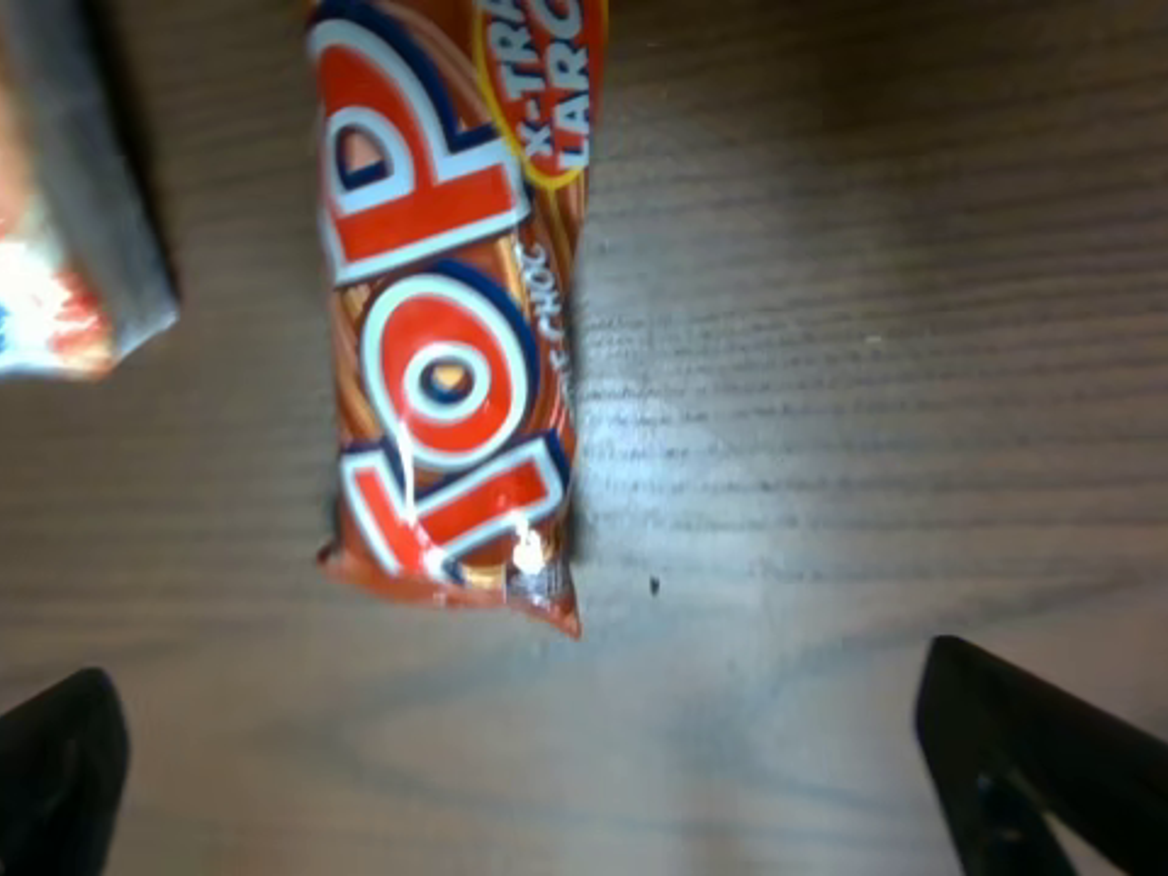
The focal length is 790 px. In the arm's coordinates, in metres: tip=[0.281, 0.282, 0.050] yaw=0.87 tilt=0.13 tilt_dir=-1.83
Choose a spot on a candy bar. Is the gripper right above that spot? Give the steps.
Candy bar: at (451, 366)
Spot straight below the gripper: (533, 531)
Gap right in the image ≈ -0.012 m
Gap up in the image ≈ 0.031 m
Image right, in the arm's axes = (cos(yaw), sin(yaw)) = (cos(0.87), sin(0.87)) = (0.645, 0.764)
Image up, in the arm's axes = (-sin(yaw), cos(yaw)) = (-0.764, 0.645)
Move = gap right × image right + gap up × image up = -0.012 × (0.645, 0.764) + 0.031 × (-0.764, 0.645) = (-0.031, 0.011) m
Goal = tip + move = (0.281, 0.282) + (-0.031, 0.011) = (0.250, 0.293) m
Distance to move = √((-0.031)² + 0.011²) = 0.033 m
Lined up (within 0.02 m)? 0.033 ≥ 0.02, so no
